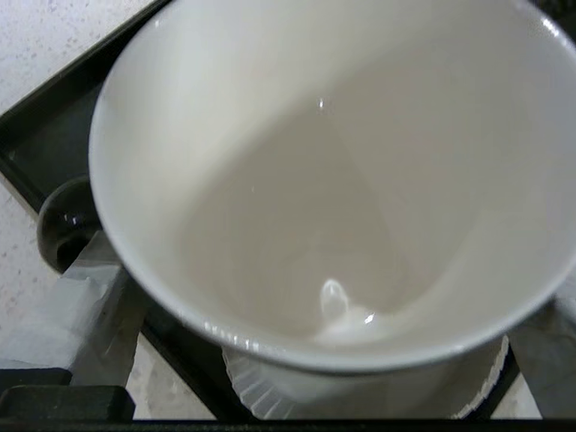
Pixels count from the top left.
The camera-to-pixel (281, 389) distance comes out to 14.0 centimeters.
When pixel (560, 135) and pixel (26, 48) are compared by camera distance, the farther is pixel (26, 48).
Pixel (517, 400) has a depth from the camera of 14.3 centimeters.
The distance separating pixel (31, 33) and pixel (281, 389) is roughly 29.5 centimeters.
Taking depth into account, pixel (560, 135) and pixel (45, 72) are 28.7 centimeters apart.
